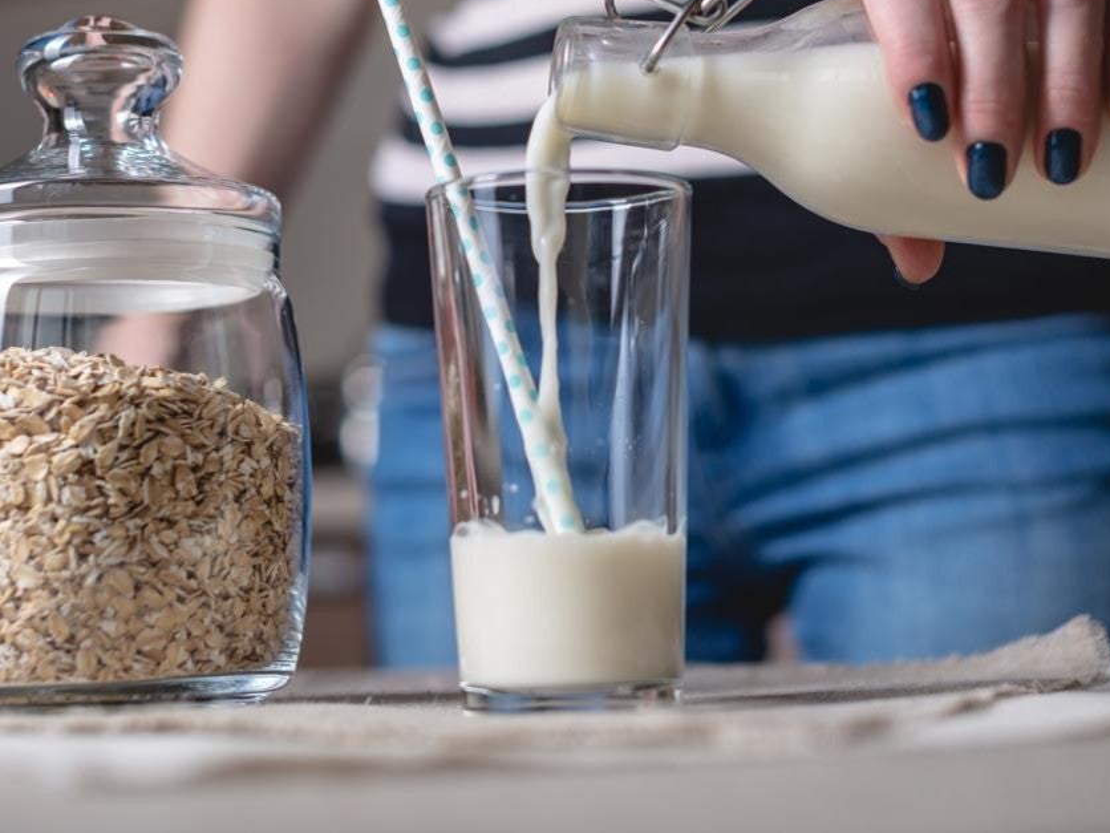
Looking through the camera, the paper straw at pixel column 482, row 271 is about 67.4 centimetres away.
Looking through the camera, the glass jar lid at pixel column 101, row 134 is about 72.4 centimetres away.
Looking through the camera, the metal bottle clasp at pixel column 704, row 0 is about 67.4 centimetres away.
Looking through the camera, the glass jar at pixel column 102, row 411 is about 65.7 centimetres away.
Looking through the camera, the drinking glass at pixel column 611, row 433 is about 66.8 centimetres away.
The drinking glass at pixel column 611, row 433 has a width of 6.4 centimetres.
